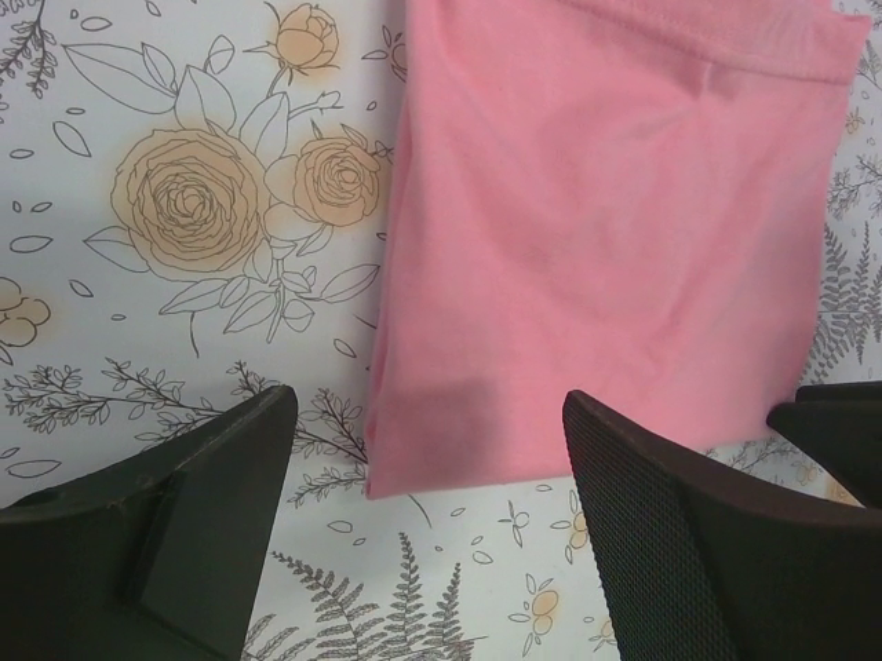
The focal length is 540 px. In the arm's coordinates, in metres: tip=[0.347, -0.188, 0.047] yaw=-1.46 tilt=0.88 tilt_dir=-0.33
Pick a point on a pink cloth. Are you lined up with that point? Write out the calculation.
Pink cloth: pixel (613, 161)
Where the gripper would land if lowered vertically: (401, 389)
Gap right in the image ≈ 0.078 m
Gap up in the image ≈ 0.074 m
Image right, in the arm's axes = (cos(yaw), sin(yaw)) = (cos(-1.46), sin(-1.46)) = (0.111, -0.994)
Image up, in the arm's axes = (-sin(yaw), cos(yaw)) = (0.994, 0.111)
Move = gap right * image right + gap up * image up = 0.078 * (0.111, -0.994) + 0.074 * (0.994, 0.111) = (0.082, -0.069) m
Goal = tip + move = (0.347, -0.188) + (0.082, -0.069) = (0.429, -0.257) m
Length of the move = sqrt(0.082^2 + (-0.069)^2) = 0.107 m
Lined up (within 0.02 m)? 0.107 >= 0.02, so no
